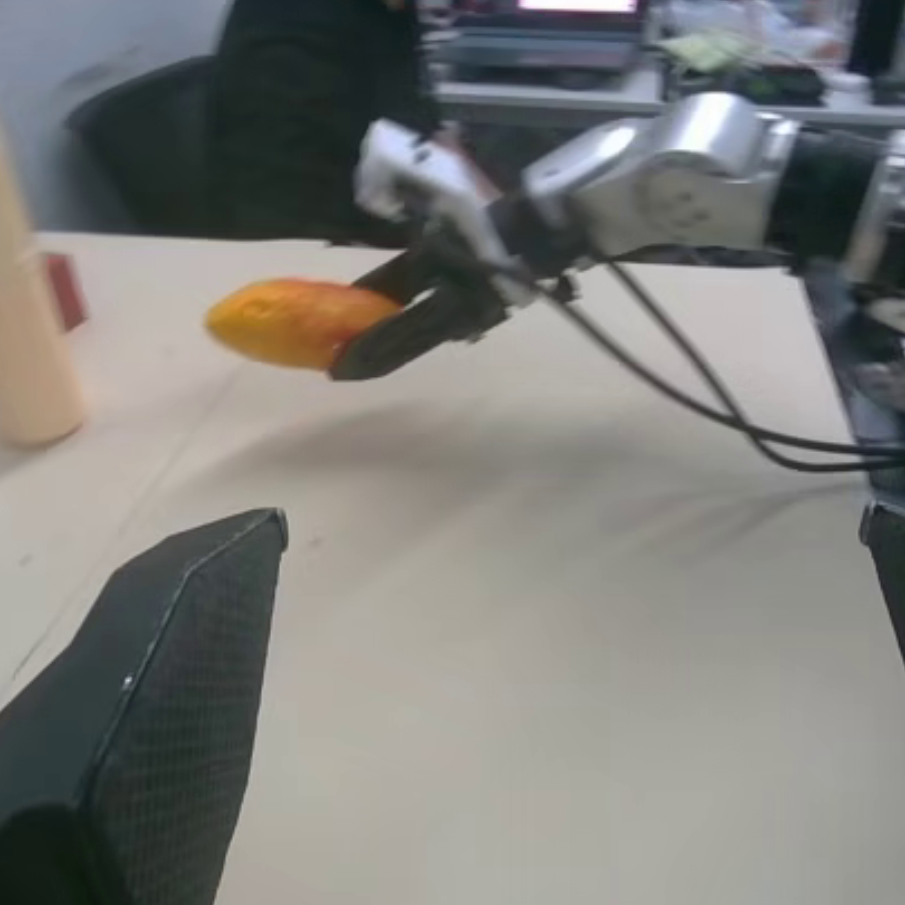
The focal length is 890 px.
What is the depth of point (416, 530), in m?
0.45
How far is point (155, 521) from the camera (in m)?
0.46
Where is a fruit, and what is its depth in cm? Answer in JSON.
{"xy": [280, 322], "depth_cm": 47.6}
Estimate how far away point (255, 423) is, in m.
0.54
